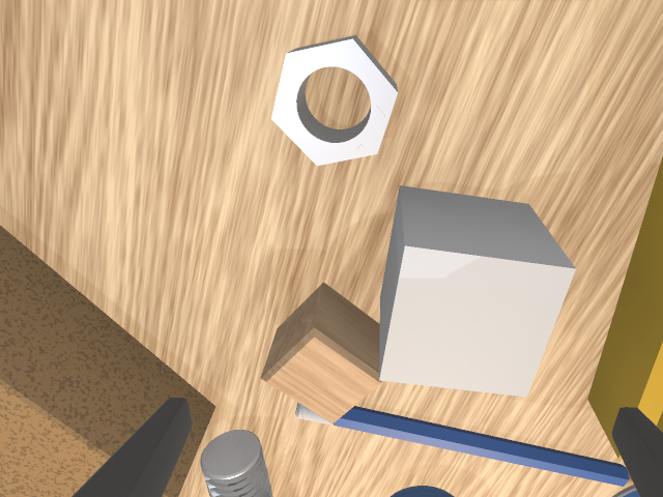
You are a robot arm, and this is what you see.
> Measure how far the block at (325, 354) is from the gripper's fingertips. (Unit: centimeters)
3.0
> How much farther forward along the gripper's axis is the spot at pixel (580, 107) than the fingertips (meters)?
0.049
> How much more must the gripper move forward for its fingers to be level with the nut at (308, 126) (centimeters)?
3.7
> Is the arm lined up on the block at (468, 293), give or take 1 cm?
Nope.
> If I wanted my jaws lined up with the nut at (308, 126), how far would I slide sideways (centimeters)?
left: 2.2
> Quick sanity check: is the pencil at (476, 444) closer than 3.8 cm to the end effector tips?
Nope.
